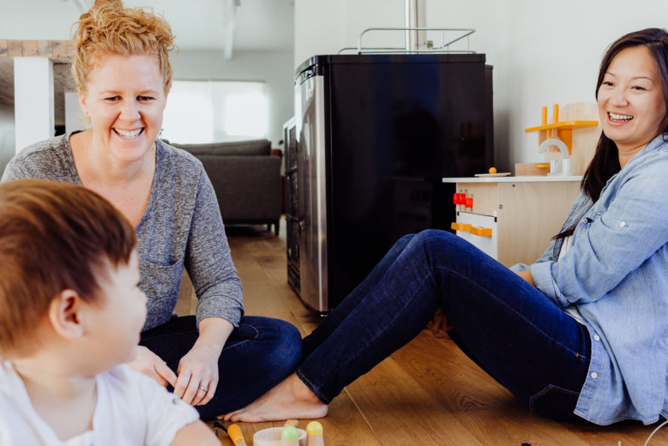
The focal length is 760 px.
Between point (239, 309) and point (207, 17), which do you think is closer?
point (239, 309)

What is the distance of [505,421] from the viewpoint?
5.22ft

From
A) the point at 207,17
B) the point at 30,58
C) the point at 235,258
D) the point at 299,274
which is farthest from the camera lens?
the point at 207,17

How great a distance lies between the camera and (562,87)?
2504 millimetres

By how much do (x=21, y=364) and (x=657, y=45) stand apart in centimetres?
142

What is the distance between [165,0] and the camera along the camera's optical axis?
30.1ft

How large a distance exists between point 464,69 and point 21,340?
2183 mm

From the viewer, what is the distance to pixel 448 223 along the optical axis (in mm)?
2687

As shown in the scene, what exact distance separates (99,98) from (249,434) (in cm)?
72

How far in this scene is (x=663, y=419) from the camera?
1.55m

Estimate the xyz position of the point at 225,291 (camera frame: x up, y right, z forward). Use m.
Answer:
(-0.14, -0.22, 1.53)

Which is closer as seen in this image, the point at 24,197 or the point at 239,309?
the point at 24,197

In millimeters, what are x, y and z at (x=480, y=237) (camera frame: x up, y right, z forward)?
(-42, 435, 2264)

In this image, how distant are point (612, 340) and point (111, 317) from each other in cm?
108

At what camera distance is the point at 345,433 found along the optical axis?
153 cm

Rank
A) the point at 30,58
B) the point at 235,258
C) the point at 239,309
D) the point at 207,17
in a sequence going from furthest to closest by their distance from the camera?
1. the point at 207,17
2. the point at 235,258
3. the point at 30,58
4. the point at 239,309

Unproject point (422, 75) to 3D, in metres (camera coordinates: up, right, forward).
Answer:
(0.50, 0.30, 2.60)

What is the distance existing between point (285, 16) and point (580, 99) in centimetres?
790

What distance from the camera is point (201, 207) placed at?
5.08 feet

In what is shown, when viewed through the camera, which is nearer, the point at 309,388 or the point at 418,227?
the point at 309,388

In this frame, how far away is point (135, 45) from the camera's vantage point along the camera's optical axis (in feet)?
4.32

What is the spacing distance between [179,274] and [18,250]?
90cm

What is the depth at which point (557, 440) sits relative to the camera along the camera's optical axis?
1.47 metres
